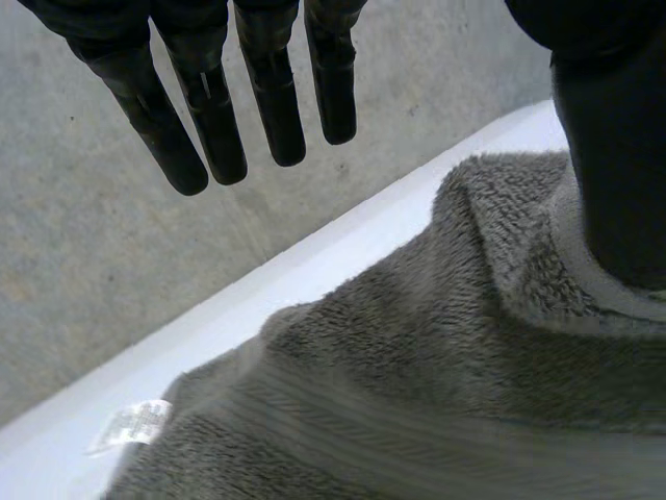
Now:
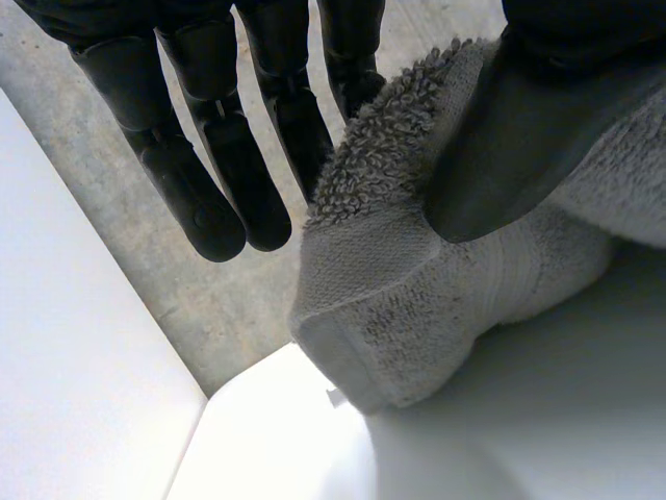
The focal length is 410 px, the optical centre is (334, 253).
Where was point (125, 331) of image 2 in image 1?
out of view
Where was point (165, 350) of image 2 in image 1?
out of view
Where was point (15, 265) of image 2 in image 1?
out of view
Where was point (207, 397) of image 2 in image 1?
out of view
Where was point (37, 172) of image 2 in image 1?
out of view
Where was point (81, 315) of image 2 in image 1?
out of view
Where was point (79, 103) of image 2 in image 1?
out of view
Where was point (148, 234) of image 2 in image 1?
out of view
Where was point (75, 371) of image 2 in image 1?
out of view
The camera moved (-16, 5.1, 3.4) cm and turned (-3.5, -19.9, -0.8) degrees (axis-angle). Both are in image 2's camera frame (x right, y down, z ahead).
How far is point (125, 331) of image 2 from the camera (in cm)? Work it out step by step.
Match in image 1: out of view, so can't triangulate
Depth by eye ≈ 50.5 cm
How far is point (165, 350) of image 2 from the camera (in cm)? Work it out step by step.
Match in image 1: out of view, so can't triangulate
Depth by eye ≈ 56.8 cm
